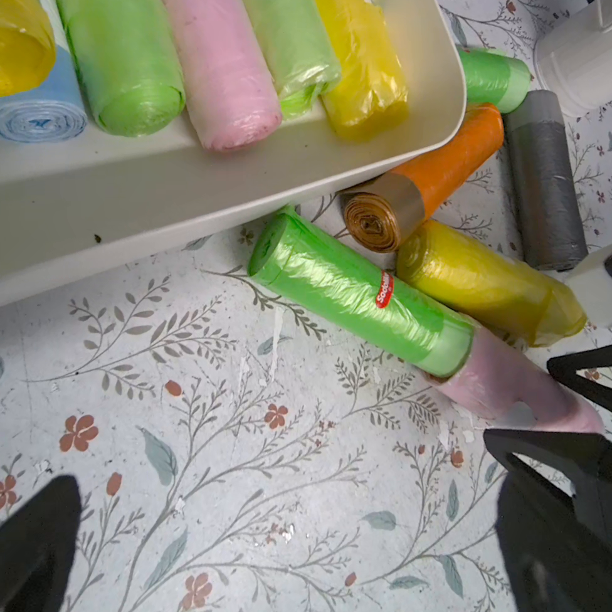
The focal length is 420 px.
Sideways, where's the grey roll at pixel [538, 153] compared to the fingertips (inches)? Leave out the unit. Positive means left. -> -8.5
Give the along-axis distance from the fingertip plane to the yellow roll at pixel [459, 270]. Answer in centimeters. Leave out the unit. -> 18.1
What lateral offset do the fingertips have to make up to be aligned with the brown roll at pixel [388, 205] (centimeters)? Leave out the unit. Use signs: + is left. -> -6.4
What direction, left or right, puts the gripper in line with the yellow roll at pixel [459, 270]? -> right
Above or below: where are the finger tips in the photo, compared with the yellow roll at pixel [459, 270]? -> below
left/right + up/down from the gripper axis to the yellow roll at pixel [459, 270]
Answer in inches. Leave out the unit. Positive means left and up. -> -4.5, -1.8
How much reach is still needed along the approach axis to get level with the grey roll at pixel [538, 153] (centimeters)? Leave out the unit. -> 29.3
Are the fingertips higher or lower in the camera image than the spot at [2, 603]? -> higher
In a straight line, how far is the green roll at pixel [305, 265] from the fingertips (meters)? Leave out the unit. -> 0.142
